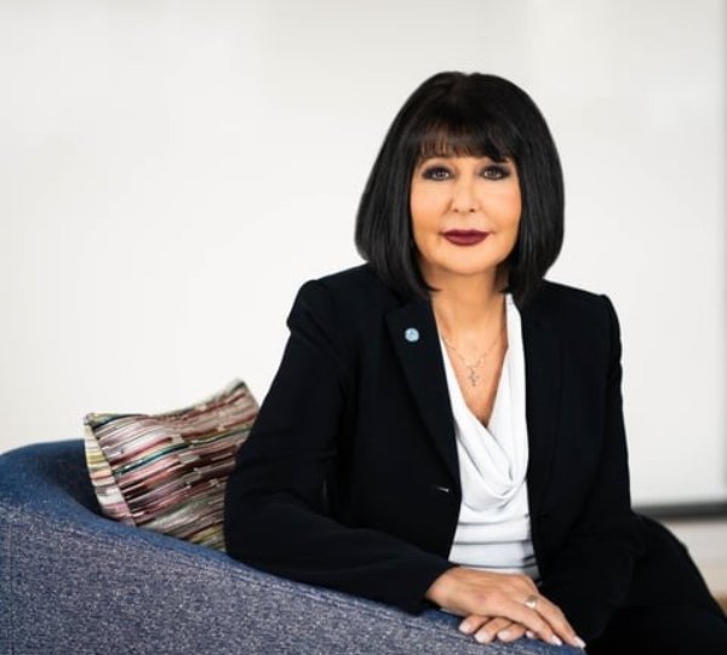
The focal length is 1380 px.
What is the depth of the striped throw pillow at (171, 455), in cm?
212.3
